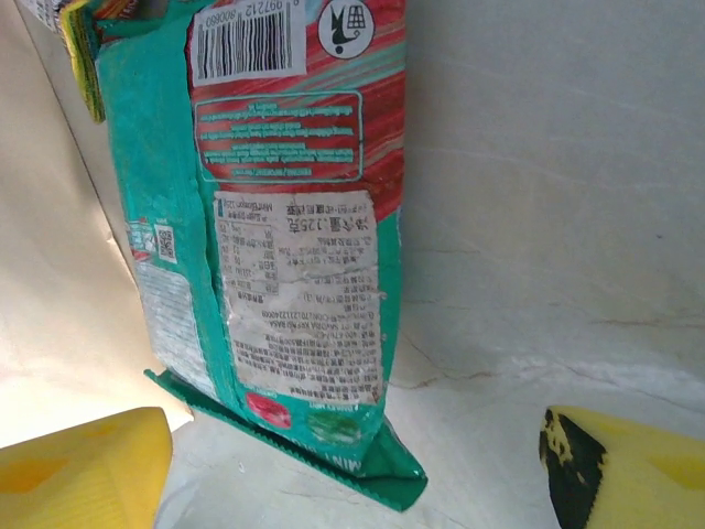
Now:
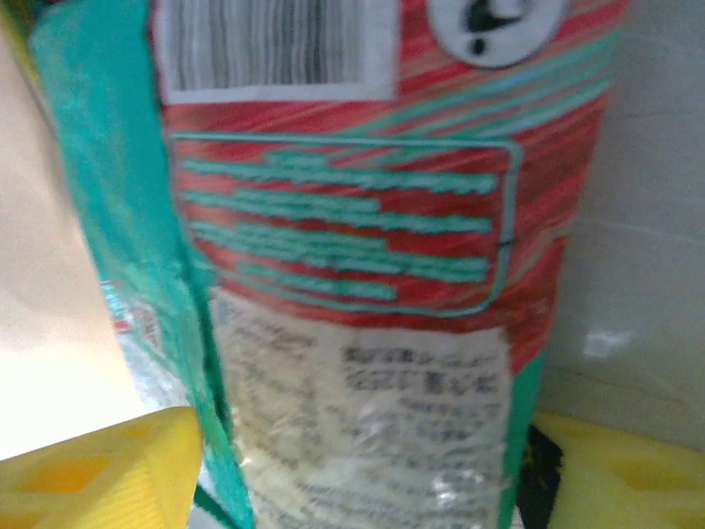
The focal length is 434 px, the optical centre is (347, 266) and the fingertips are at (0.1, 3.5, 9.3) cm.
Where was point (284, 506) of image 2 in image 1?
[254, 343]
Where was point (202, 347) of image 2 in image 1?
[206, 240]
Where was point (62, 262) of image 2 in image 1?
[82, 242]
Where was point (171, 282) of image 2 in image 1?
[189, 197]
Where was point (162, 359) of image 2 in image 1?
[174, 266]
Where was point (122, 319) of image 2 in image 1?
[144, 248]
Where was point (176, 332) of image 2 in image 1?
[188, 237]
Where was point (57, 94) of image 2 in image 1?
[115, 92]
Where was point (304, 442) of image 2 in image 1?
[267, 280]
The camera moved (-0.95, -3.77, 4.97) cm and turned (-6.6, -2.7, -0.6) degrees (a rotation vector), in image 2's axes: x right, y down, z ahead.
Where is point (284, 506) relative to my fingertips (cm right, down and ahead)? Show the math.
Match in image 1: (254, 343)
Lens distortion: small
Corrected for the turn = (254, 343) rotated by (6.6, 2.7, 0.6) degrees = (276, 291)
Disparity in y = 291 - 506 = -215 px
Pixels from centre = 291 - 266 = 25 px
Depth = (focal length × move down - pixels from centre × move ahead) / disparity = (434 × (-3.77) - 25 × 4.97) / (-215) = (-1636.18 - 124.25) / (-215) = -1760.43 / (-215) = 8.2 cm
Right of the camera = (x - centre x) × depth / focal length = (284 - 347) × 8.2 / 434 = -1.2 cm
Down from the camera = (y - centre y) × depth / focal length = (506 - 266) × 8.2 / 434 = 4.5 cm
From the fingertips = (right, down, depth) - fingertips = (-1.2, 4.5, 8.2) - (0.1, 3.5, 9.3) = (-1.3, 1.0, -1.1) cm
If I closed now, would that point be between the fingertips? yes
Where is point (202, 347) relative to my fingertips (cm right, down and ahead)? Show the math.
Match in image 1: (206, 240)
Lens distortion: small
Corrected for the turn = (206, 240) rotated by (6.6, 2.7, 0.6) degrees = (227, 189)
Disparity in y = 189 - 347 = -158 px
Pixels from centre = 189 - 266 = -77 px
Depth = (focal length × move down - pixels from centre × move ahead) / disparity = (434 × (-3.77) - (-77) × 4.97) / (-158) = (-1636.18 - (-382.69)) / (-158) = -1253.49 / (-158) = 7.9 cm
Right of the camera = (x - centre x) × depth / focal length = (202 - 347) × 7.9 / 434 = -2.6 cm
Down from the camera = (y - centre y) × depth / focal length = (347 - 266) × 7.9 / 434 = 1.5 cm
From the fingertips = (right, down, depth) - fingertips = (-2.6, 1.5, 7.9) - (0.1, 3.5, 9.3) = (-2.7, -2.0, -1.4) cm
If I closed now, would that point be between the fingertips? no
